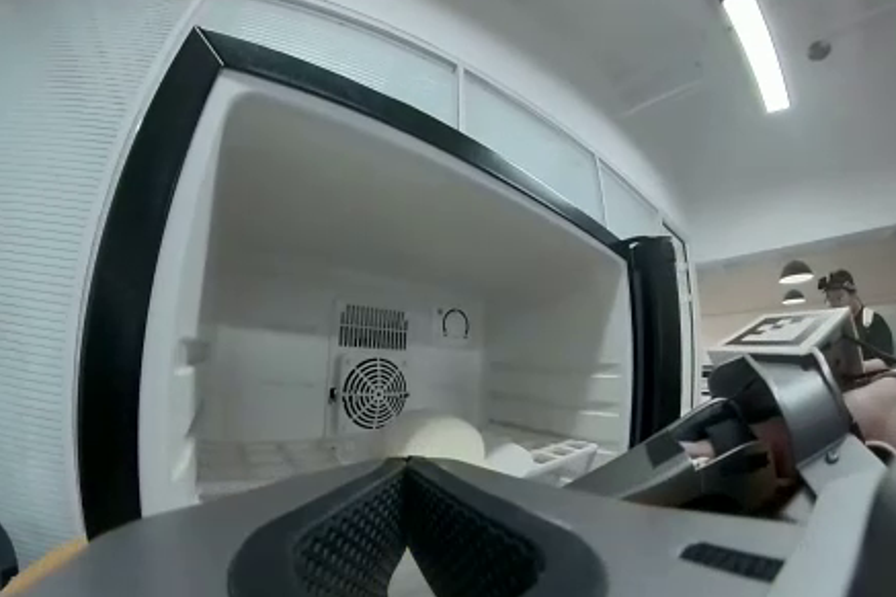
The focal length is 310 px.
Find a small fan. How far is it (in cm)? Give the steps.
Location: (372, 390)
Opposite edges: (346, 413), (402, 371)
Apparent span = √((402 − 346)² + (413 − 371)²) = 70 px
Actual span ≈ 7.7 cm
Depth = focal length × actual span ÷ apparent span = 310 × 7.7 ÷ 70 = 34.1 cm
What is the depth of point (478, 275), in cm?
33.8
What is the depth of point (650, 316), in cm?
26.3
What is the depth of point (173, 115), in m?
0.084
